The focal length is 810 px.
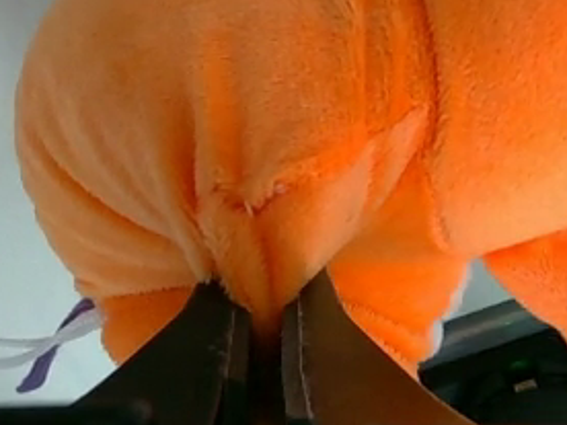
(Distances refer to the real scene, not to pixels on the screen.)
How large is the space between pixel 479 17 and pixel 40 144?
8.2cm

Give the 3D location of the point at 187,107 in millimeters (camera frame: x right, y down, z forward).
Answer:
(-14, -16, 121)

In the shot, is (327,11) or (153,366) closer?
(153,366)

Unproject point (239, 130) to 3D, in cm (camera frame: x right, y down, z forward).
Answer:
(-0.6, -1.2, 11.6)

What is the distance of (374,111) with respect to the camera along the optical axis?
121 millimetres

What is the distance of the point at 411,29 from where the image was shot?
12.5 cm

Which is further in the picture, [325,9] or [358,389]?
[325,9]

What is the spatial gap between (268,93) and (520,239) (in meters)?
0.06

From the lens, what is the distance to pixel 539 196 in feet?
0.44

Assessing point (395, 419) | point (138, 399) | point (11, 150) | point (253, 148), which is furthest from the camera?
point (11, 150)

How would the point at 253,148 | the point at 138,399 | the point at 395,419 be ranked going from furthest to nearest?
the point at 253,148 > the point at 138,399 > the point at 395,419

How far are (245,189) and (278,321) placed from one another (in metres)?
0.02

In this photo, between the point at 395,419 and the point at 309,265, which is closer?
the point at 395,419

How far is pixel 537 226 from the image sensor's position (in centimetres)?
14.3

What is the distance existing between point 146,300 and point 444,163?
0.06m

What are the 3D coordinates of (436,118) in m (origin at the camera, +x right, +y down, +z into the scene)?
(0.024, -0.015, 0.126)

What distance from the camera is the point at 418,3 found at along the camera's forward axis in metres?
0.13

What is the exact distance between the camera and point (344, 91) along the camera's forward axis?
11.8 cm

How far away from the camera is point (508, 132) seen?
0.418ft

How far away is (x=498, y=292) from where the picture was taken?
27.5 centimetres

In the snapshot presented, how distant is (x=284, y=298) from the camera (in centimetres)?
11.4

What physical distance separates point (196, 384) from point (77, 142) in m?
0.07
